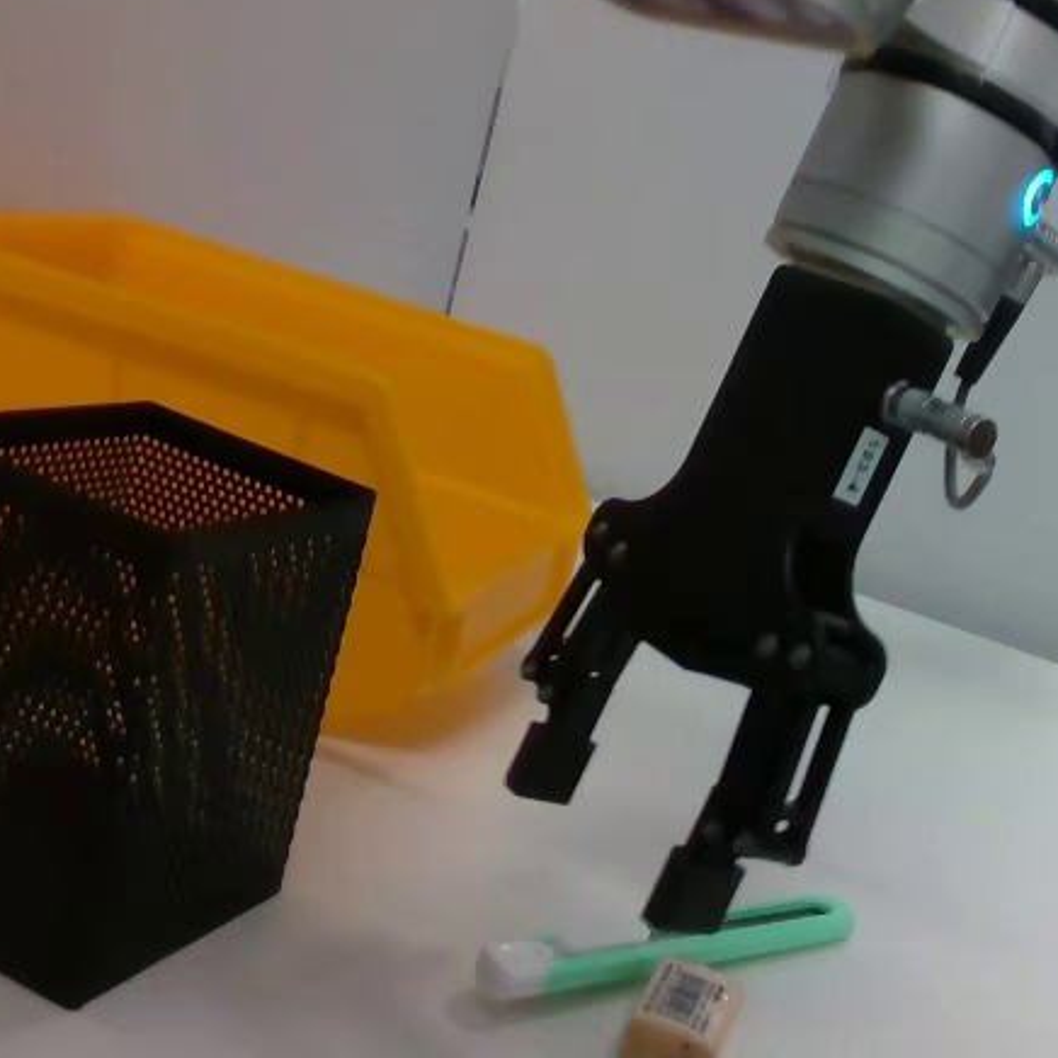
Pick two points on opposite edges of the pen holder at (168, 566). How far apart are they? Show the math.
Actual size ≈ 13.1 cm
Edges: (172, 413), (172, 952)
Size in the image = 952 - 413 = 539 px
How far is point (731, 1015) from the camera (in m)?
0.362
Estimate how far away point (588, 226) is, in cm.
86.3
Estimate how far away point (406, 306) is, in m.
0.571
